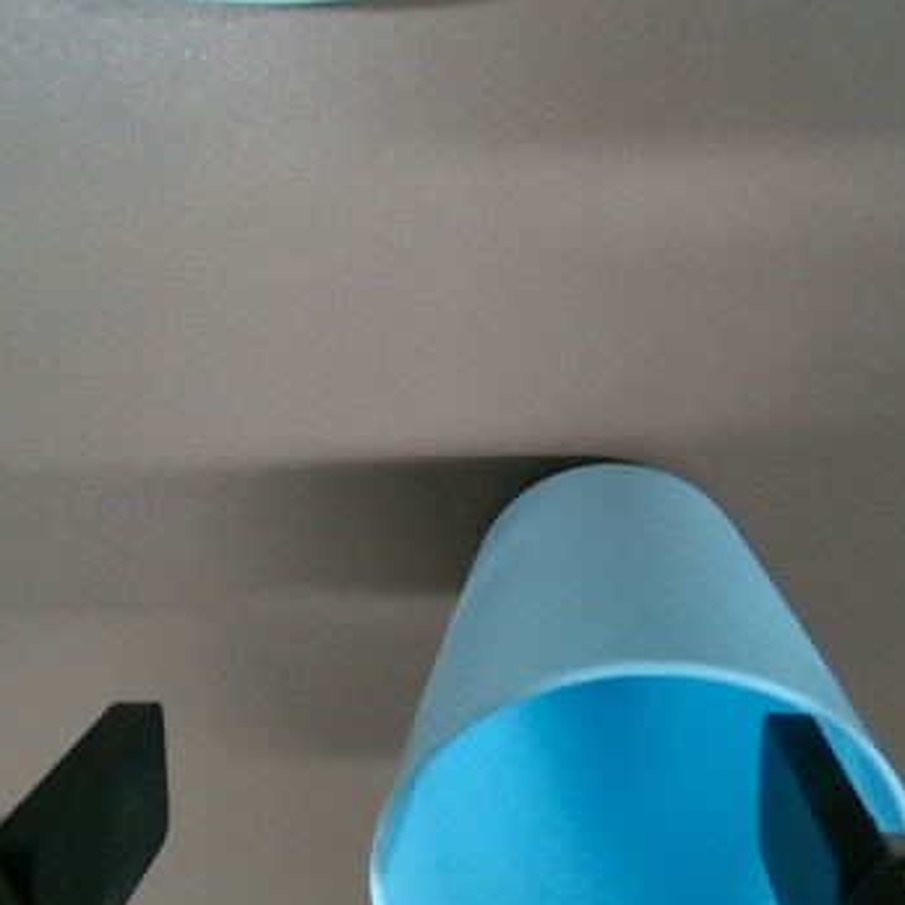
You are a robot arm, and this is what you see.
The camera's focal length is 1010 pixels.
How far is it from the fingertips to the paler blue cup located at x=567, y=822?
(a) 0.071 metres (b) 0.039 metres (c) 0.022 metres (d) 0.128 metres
b

